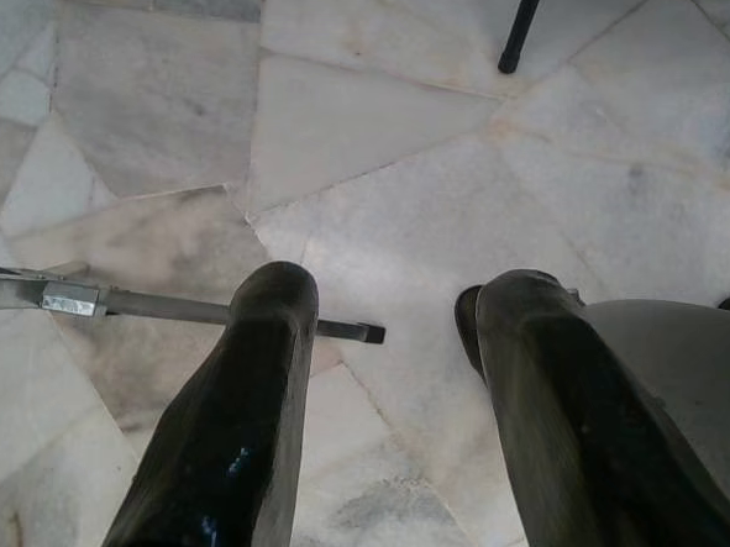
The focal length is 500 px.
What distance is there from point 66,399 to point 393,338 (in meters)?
0.435

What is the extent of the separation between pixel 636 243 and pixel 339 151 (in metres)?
0.379

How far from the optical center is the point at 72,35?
675 millimetres

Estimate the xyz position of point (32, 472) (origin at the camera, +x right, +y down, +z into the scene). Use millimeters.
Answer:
(-436, 261, 637)

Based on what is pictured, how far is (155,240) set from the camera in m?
0.644

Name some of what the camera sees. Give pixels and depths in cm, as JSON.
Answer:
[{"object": "grey metal bar", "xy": [150, 303], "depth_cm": 39.9}]

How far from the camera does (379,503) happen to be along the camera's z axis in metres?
0.596

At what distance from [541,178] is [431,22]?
244 mm

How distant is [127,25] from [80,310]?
508 millimetres

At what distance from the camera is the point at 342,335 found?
0.569 metres

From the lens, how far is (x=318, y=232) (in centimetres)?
62.3

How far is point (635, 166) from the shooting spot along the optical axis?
59.5 cm

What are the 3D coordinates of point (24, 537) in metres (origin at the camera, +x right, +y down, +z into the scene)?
(-0.445, 0.345, 0.635)

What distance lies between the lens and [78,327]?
2.093 ft

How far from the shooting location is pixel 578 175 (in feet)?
1.970
